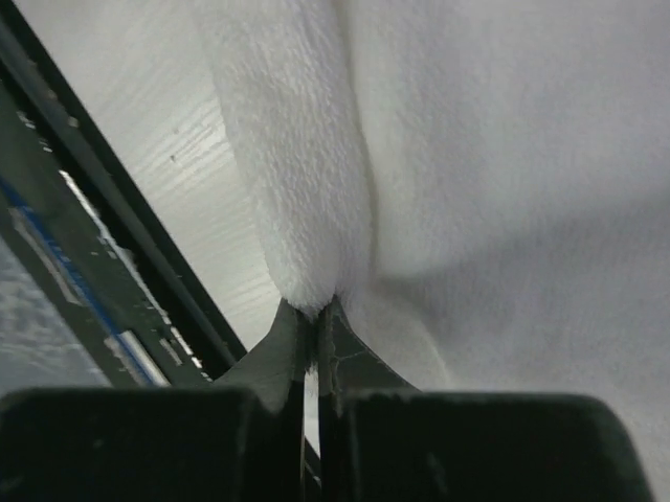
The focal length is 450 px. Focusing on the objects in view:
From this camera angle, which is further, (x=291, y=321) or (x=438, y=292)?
(x=438, y=292)

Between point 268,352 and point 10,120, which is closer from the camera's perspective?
point 268,352

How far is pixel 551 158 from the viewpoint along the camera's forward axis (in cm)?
11.4

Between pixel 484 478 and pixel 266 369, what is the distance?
0.06 meters

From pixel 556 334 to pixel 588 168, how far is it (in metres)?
0.05

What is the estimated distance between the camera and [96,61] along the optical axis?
0.564 feet

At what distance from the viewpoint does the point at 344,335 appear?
0.345ft

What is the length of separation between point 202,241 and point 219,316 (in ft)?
0.14

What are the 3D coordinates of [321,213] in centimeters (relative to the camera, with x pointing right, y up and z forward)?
(-0.4, 1.1, 13.6)

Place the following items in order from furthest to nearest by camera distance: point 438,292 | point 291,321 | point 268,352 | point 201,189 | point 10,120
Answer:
point 10,120, point 201,189, point 438,292, point 291,321, point 268,352

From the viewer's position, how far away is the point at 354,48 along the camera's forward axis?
0.407 ft

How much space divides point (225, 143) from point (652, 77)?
12.4cm

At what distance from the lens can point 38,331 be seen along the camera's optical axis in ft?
1.07

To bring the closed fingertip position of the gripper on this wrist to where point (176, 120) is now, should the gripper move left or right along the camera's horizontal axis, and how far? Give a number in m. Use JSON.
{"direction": "left", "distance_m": 0.052}

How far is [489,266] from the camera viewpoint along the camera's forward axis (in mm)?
136

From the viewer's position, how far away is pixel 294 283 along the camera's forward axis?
12.9 cm

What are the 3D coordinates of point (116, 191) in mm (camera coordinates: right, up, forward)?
(-103, 28, 208)

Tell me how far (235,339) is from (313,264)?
106 millimetres

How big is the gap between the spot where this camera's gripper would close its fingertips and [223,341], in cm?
9.5

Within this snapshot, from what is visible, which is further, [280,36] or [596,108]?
[280,36]

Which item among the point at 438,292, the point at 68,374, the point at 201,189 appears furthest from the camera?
the point at 68,374

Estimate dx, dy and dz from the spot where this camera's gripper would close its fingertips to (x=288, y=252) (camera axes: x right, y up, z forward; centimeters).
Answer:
(-0.6, 1.7, -1.9)

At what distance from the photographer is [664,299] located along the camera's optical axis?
0.12 m

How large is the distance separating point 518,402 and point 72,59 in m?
0.21

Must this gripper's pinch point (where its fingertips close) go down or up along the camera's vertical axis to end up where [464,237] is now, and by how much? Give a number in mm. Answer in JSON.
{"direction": "up", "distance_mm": 21}

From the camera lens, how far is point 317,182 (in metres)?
0.14

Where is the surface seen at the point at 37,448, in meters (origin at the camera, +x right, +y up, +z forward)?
(-0.021, -0.014, 0.031)
